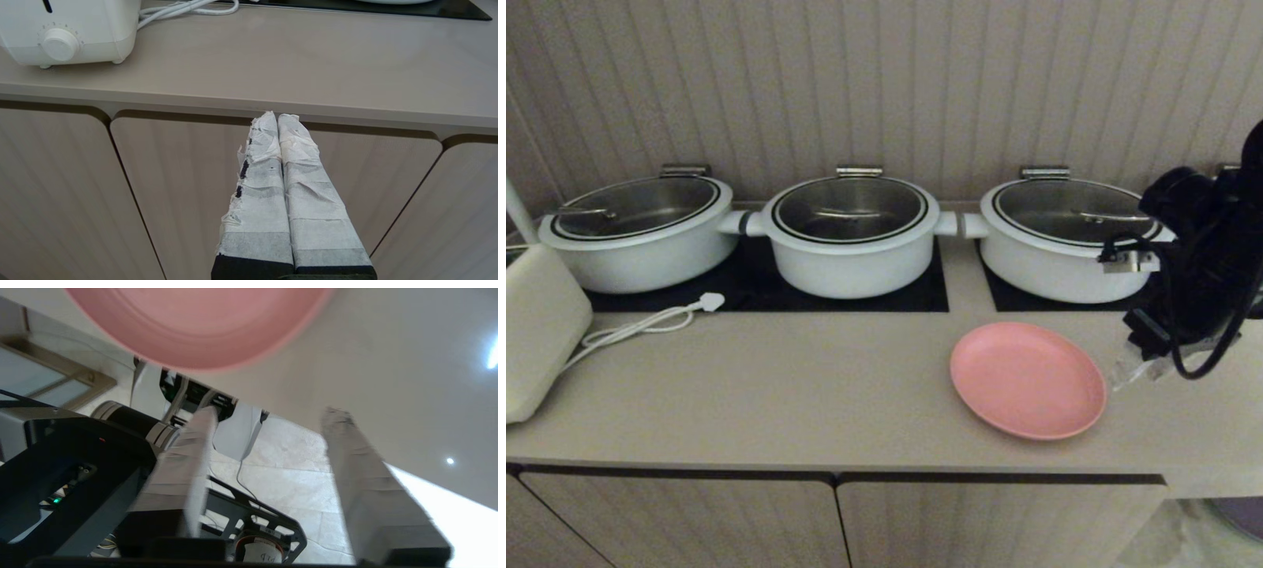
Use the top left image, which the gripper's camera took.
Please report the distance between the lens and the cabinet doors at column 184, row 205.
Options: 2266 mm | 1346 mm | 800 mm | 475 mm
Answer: 475 mm
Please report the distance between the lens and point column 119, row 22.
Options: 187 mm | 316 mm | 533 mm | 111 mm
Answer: 316 mm
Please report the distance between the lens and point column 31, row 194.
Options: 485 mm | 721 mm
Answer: 485 mm
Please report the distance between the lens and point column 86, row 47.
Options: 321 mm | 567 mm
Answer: 321 mm
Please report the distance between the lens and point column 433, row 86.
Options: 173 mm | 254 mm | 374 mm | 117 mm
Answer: 374 mm
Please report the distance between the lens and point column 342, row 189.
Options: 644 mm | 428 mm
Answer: 428 mm
